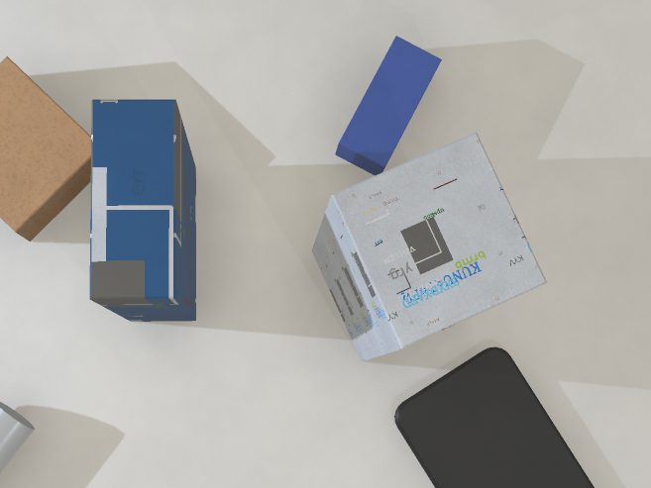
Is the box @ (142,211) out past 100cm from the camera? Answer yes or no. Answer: No.
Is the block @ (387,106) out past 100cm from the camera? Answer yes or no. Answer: No.
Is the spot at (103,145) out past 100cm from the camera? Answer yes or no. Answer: No.
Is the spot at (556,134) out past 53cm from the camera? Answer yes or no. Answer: Yes.
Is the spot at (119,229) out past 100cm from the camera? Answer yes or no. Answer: No.
